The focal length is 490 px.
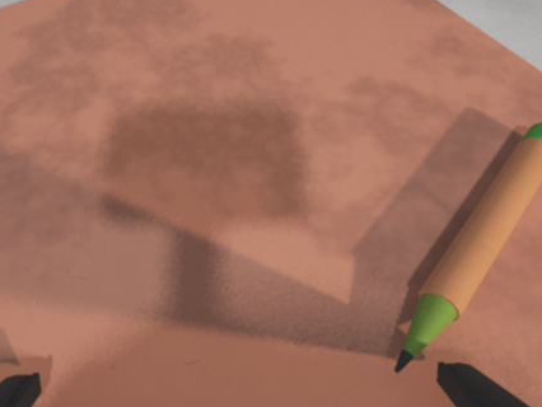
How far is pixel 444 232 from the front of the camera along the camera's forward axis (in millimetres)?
147

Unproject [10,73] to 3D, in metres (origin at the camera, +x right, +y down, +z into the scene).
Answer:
(-0.100, -0.050, 0.181)

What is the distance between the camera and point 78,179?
153 mm

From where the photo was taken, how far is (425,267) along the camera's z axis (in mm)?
140

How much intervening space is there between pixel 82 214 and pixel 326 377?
0.281ft

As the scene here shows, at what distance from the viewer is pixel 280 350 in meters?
0.124

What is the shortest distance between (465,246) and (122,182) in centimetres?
10.3

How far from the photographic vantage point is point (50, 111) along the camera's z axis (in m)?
0.170

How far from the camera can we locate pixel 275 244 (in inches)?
5.60

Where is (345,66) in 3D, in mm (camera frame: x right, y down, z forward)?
(28, -52, 188)

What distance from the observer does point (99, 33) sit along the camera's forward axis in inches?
7.71

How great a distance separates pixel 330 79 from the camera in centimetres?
18.3

